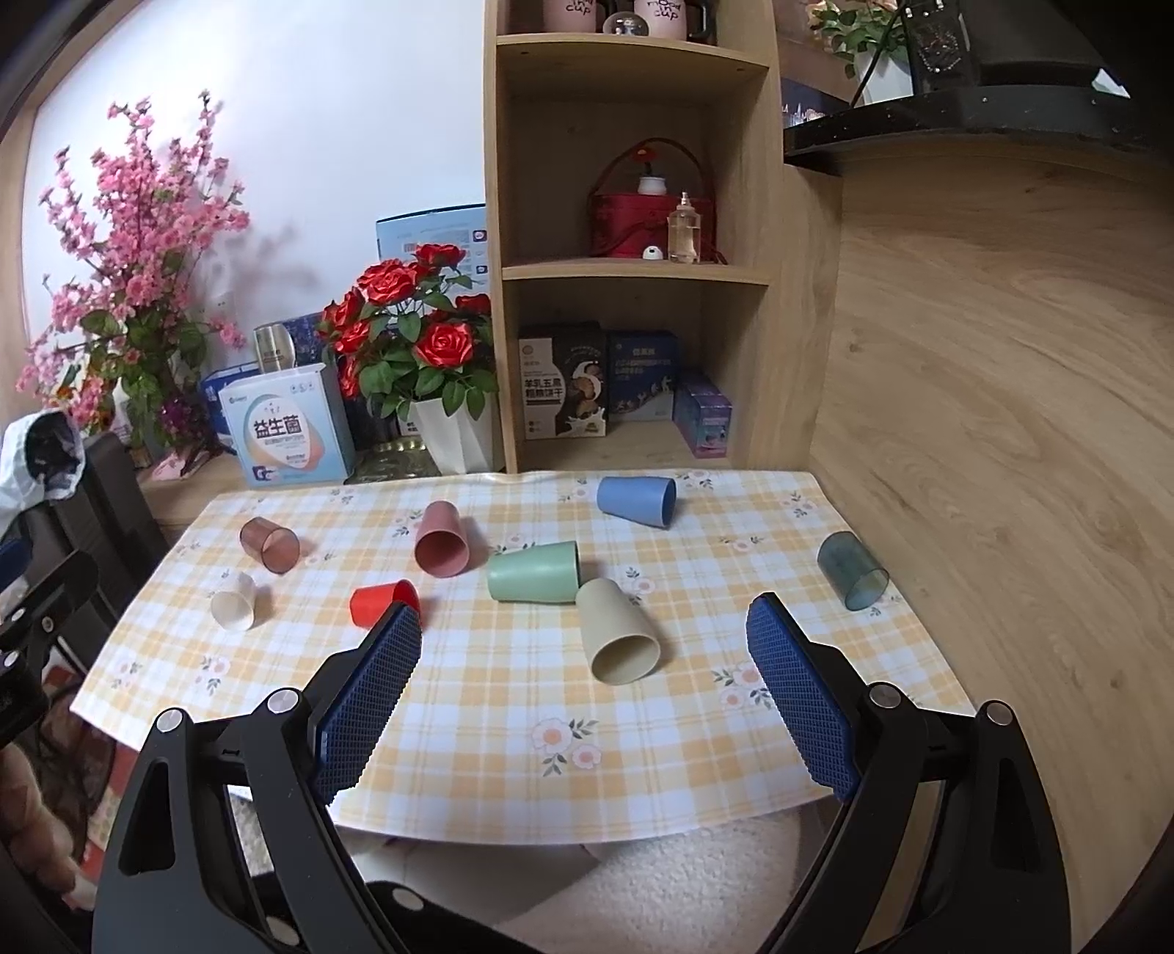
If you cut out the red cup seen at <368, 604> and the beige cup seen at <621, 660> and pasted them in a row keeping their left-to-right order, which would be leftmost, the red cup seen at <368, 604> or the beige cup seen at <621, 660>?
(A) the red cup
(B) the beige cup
(A)
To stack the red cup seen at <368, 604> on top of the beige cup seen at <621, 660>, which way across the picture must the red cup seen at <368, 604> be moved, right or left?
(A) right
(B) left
(A)
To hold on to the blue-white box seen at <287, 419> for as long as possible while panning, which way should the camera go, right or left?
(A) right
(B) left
(B)
